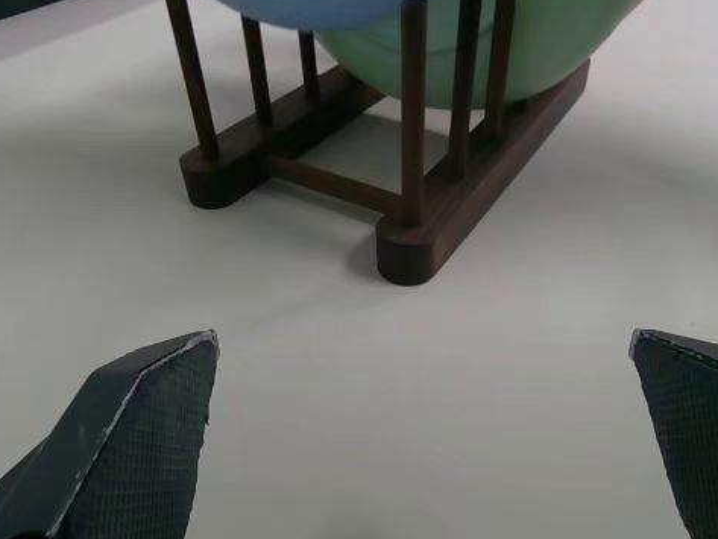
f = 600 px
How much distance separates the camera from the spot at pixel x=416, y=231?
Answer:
21.6 cm
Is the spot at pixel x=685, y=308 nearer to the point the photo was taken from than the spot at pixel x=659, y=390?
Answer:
No
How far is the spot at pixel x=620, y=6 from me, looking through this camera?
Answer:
23.4 cm
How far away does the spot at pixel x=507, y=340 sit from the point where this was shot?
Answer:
19.8 cm
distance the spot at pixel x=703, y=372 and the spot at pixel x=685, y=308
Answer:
14.3 cm
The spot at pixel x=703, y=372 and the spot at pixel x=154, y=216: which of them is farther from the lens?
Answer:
The spot at pixel x=154, y=216
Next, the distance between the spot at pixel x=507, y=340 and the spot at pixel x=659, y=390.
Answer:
10.6 cm
